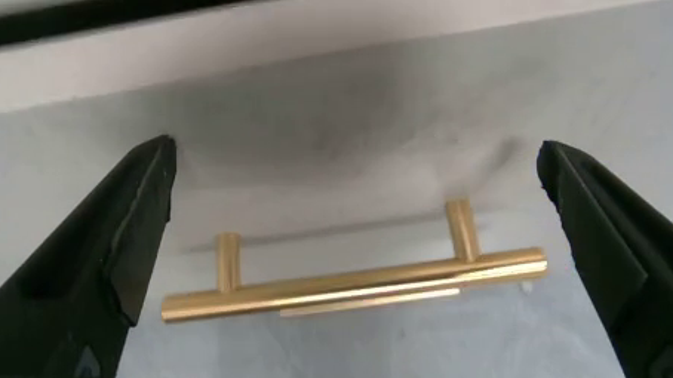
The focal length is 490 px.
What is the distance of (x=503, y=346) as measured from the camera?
603mm

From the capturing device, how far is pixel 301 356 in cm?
64.2

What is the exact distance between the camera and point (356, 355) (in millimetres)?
632

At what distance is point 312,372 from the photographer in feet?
2.079

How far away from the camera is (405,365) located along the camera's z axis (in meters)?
0.620

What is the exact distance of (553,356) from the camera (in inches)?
23.50

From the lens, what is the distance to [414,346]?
2.036 ft

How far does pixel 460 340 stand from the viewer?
2.025 ft
